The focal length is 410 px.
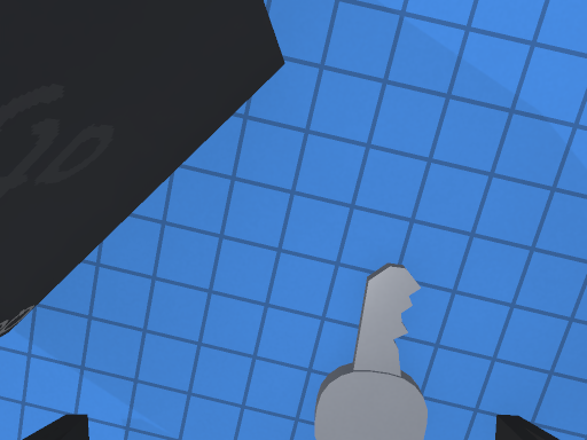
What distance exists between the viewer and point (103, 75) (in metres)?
0.027

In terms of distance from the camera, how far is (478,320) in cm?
7.2

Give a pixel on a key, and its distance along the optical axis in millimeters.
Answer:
[375, 371], 71 millimeters

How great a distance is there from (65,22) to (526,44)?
0.067 meters

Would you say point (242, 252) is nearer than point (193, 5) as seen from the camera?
No

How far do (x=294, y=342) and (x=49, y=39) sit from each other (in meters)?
0.063

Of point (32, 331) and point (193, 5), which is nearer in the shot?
point (193, 5)

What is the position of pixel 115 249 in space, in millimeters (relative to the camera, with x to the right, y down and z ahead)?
(-32, 5, 73)

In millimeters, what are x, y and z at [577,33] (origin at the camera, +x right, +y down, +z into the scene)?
(44, -29, 63)

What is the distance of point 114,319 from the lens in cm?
7.5

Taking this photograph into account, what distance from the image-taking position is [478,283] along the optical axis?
0.232ft

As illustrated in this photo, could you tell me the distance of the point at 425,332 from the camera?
0.239 feet

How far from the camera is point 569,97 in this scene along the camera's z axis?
2.55 inches

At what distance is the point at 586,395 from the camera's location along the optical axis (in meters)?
0.073

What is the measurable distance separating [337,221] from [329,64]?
0.085ft

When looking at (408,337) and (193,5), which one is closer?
(193,5)

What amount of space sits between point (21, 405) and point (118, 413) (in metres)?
0.019

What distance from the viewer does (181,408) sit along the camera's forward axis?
78 millimetres
